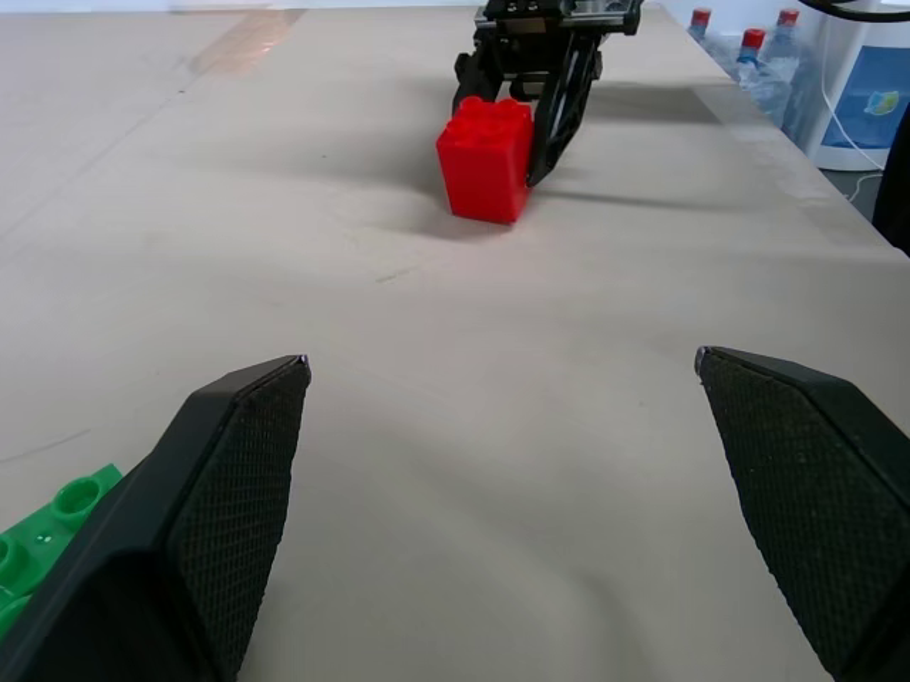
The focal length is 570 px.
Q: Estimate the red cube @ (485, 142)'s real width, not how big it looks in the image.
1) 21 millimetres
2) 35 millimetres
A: 2
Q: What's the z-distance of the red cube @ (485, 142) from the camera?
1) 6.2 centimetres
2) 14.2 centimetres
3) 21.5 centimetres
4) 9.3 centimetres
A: 3
